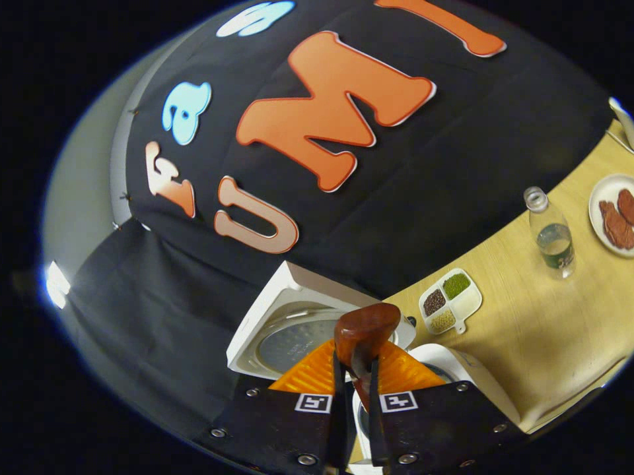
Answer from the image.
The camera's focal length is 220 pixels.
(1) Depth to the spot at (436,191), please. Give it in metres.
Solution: 0.397 metres
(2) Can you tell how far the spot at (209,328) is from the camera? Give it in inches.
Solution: 30.2 inches
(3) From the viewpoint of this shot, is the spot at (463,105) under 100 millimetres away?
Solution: No
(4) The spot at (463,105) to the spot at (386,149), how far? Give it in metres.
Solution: 0.199 metres
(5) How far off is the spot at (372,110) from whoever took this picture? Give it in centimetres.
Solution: 32.1 centimetres
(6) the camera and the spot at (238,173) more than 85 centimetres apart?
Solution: No
